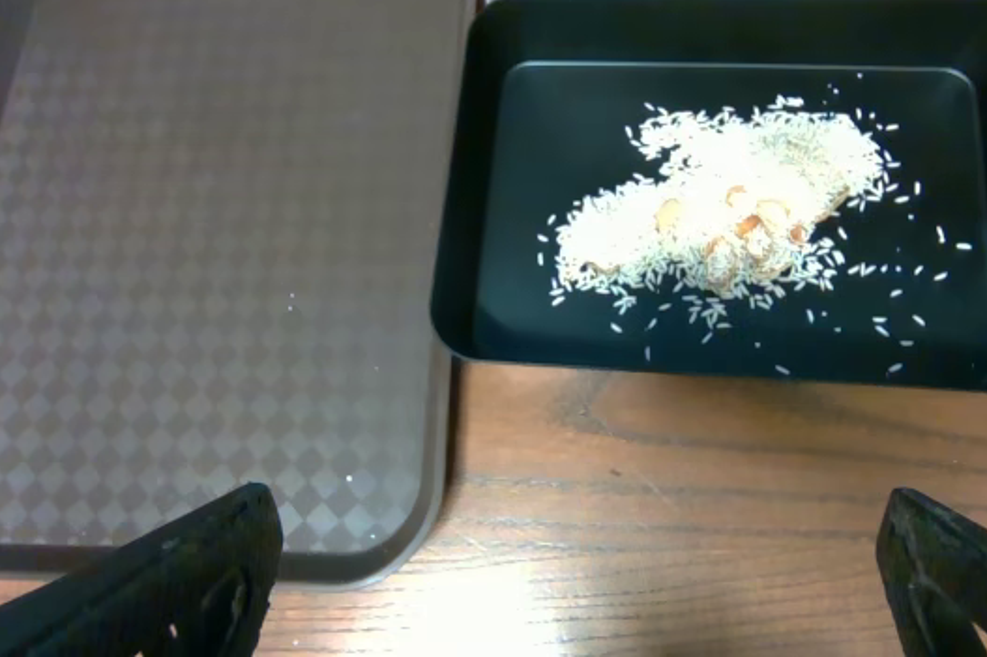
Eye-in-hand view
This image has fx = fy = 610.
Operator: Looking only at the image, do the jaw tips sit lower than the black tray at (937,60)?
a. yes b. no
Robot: a. yes
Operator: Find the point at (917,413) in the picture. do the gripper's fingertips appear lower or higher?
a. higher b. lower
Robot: b. lower
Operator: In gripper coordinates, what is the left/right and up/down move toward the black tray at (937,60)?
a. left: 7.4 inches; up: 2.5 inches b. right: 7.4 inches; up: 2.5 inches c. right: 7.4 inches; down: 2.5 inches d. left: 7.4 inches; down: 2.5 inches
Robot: b. right: 7.4 inches; up: 2.5 inches
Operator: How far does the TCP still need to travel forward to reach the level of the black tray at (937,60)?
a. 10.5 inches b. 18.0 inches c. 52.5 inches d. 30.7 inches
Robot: a. 10.5 inches
